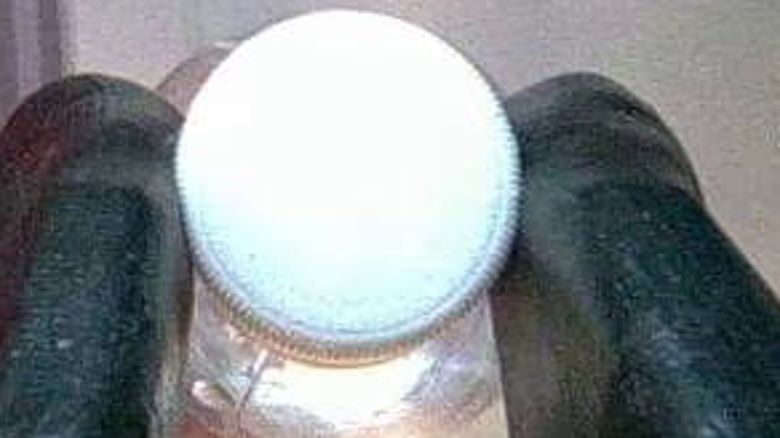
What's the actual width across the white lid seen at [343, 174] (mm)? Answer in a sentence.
In reality, the white lid seen at [343, 174] is 27 mm wide.

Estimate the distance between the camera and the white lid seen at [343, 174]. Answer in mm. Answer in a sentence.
The estimated depth of the white lid seen at [343, 174] from the camera is 86 mm.

